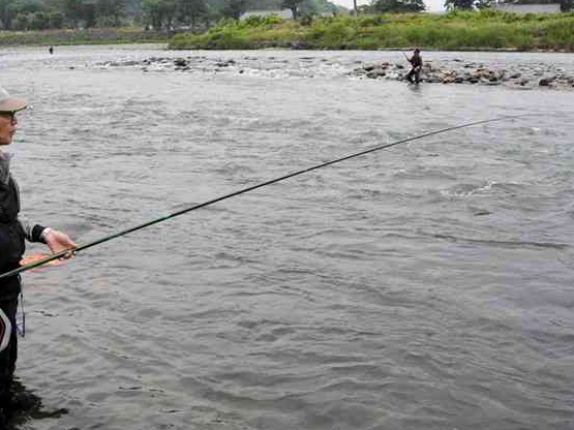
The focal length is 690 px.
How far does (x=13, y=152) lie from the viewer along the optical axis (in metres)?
13.7

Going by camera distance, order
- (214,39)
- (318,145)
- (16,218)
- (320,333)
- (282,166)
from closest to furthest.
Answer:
(16,218), (320,333), (282,166), (318,145), (214,39)

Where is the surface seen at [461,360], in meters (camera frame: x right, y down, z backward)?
(1.23, 1.03, -4.98)

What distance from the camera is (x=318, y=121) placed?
58.3ft

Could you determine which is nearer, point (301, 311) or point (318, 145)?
point (301, 311)

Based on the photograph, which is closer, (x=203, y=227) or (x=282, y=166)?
(x=203, y=227)

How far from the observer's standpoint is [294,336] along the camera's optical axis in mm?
5378

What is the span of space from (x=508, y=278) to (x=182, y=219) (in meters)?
4.21

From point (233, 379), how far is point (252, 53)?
58431mm

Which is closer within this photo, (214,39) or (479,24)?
(479,24)

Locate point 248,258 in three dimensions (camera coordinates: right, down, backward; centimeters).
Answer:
(-41, 47, -729)

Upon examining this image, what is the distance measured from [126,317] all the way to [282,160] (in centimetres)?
734

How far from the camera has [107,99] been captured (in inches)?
950

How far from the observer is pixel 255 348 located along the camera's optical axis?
16.9 ft

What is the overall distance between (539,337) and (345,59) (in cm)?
4184

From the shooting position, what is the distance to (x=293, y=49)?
215 ft

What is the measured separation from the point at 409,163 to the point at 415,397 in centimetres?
819

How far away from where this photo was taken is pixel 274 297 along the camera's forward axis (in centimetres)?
619

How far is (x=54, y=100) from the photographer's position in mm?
24443

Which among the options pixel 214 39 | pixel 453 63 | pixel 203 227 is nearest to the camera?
pixel 203 227

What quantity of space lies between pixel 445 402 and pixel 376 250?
3.14 m

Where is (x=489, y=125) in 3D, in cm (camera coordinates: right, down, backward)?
(477, -212, -1655)

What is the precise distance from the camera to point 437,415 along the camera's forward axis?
4.29 meters
